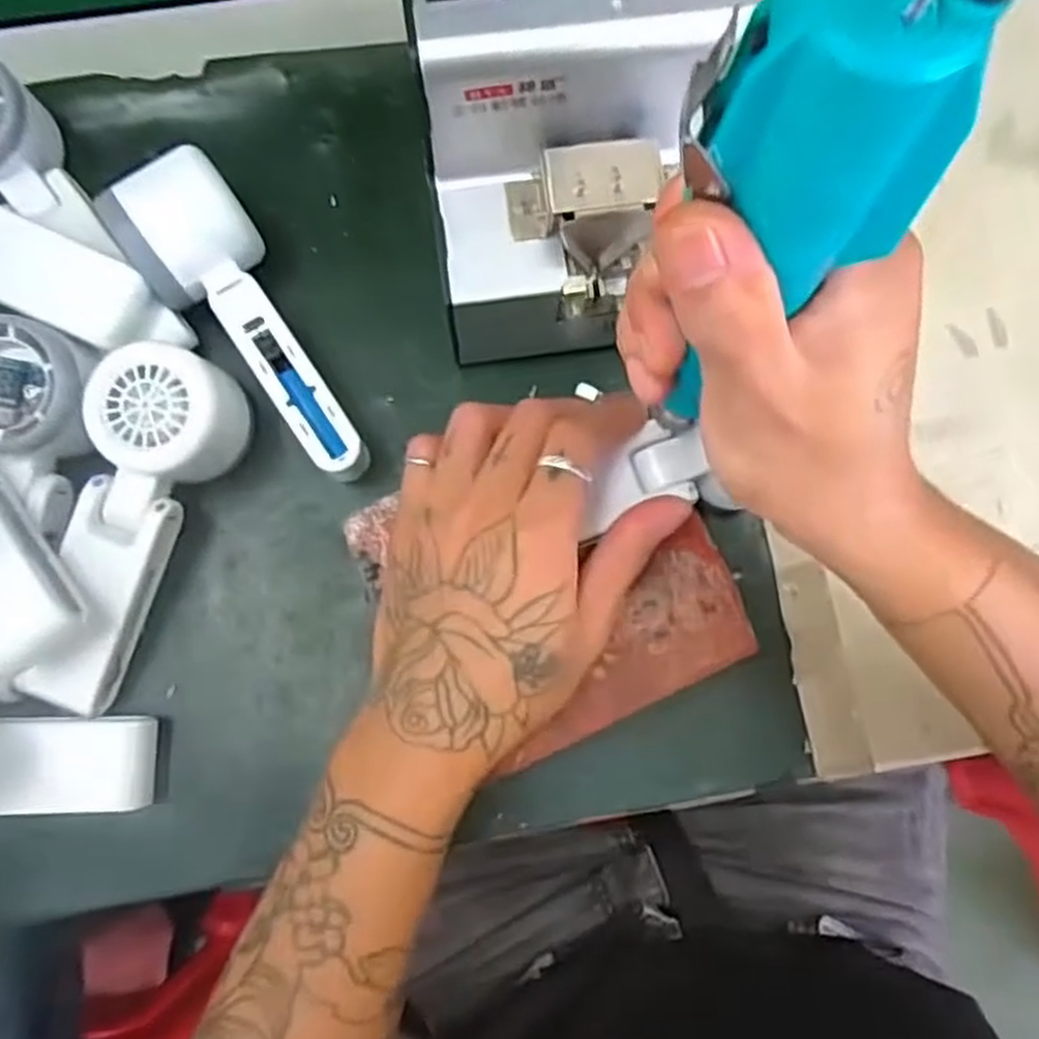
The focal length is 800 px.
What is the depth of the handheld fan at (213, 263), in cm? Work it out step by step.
Endpoints: (139, 168), (360, 476)
Real span ≈ 17.6 cm
Span in pixels = √((360 - 139)² + (476 - 168)²) = 379 px
Distance from the camera = focal length · real span / span in pixels = 800 · 17.6 / 379 = 37.2 cm
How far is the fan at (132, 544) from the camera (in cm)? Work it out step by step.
Endpoints: (191, 351), (59, 708)
Real span ≈ 17.1 cm
Span in pixels = √((191 - 59)² + (708 - 351)²) = 381 px
Distance from the camera = focal length · real span / span in pixels = 800 · 17.1 / 381 = 35.9 cm
